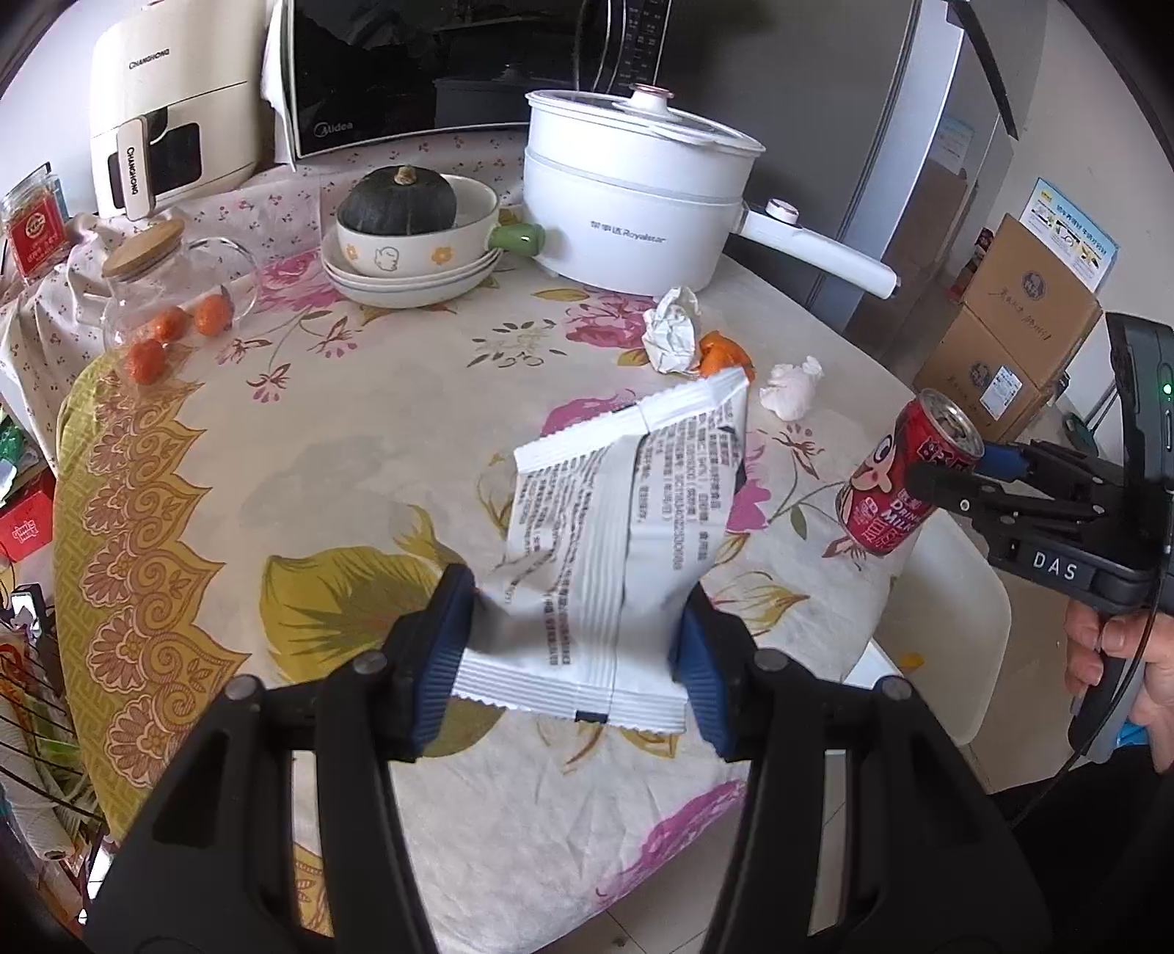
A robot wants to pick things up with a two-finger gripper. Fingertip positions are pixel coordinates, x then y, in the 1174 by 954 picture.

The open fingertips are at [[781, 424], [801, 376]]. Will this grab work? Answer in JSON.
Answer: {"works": true}

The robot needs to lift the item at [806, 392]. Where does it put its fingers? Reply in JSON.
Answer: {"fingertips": [[756, 374], [817, 416]]}

